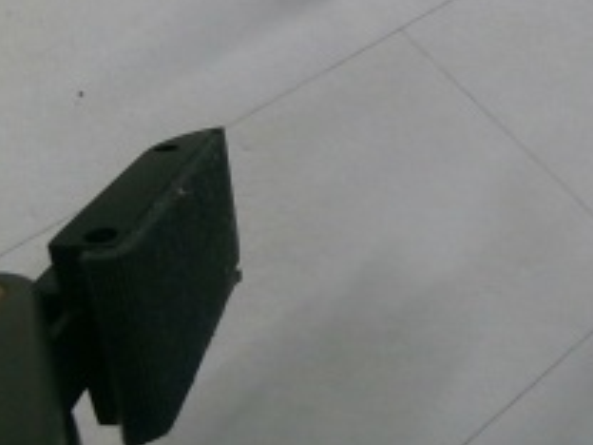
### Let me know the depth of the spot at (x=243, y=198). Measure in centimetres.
14.9 centimetres

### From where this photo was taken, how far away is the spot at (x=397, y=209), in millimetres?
144 millimetres

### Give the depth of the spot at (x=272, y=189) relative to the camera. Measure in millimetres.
149 millimetres

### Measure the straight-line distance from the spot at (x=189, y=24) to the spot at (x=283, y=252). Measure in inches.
2.9 inches

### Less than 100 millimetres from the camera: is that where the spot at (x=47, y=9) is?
Nope

